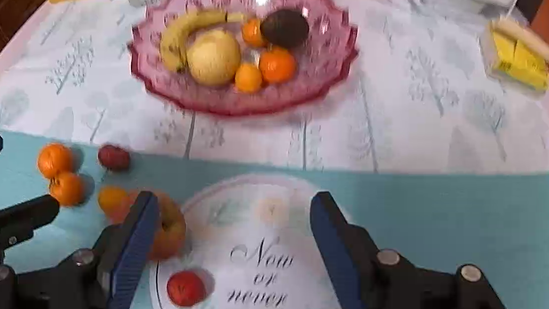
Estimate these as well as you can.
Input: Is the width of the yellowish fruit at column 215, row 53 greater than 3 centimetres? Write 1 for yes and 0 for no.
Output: 1
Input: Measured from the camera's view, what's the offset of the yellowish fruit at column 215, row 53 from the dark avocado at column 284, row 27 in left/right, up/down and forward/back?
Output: Left by 8.0 centimetres; down by 3.4 centimetres; back by 0.3 centimetres
